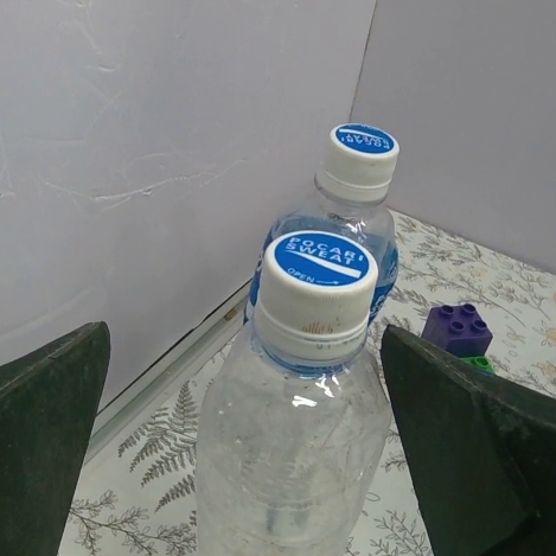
Rejecting the object shown higher in the frame, which of the cap near [356, 172] or the bottle near [295, 421] would be chosen?
A: the bottle
B: the cap
Answer: A: the bottle
To get closer to the cap near [356, 172], which way should the gripper slide sideways in the camera's view, right or left?
A: left
B: right
Answer: B: right
Turn the image upside down: which of the cap near [356, 172] or the bottle near [295, 421] would now appear lower?
A: the cap
B: the bottle
Answer: A: the cap
